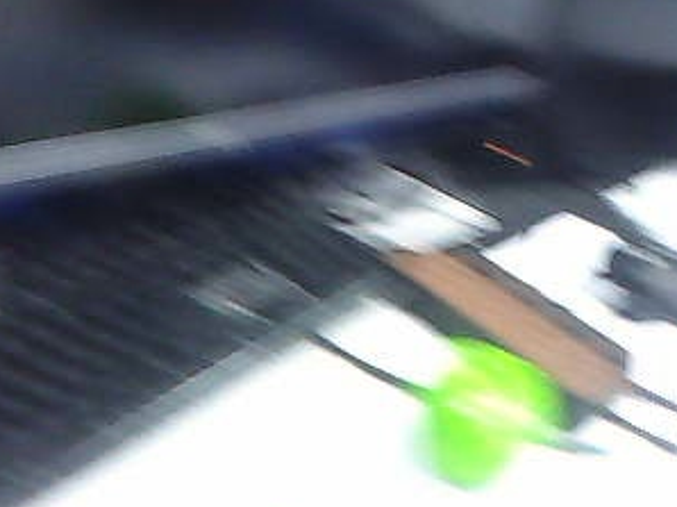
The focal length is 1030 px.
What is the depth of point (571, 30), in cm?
87.5
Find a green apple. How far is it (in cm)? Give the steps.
Position in the image: (491, 412)
Edge pixels: (437, 476), (528, 363)
Size in pixels = √((528 - 437)² + (476 - 363)²) = 145 px
True size ≈ 8.6 cm
Distance from the camera = focal length · true size / size in pixels = 1030 · 8.6 / 145 = 61.1 cm
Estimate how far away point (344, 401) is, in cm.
68.0
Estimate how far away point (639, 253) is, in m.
0.84
